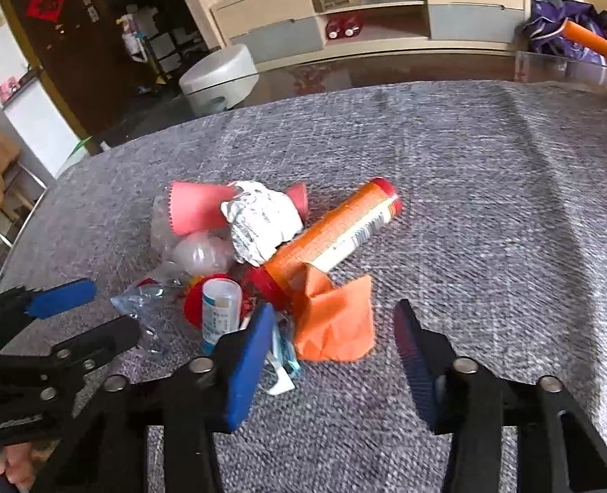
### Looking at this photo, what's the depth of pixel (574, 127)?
7.0 inches

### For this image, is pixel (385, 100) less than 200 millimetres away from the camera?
nope

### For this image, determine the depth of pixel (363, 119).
10.2 inches

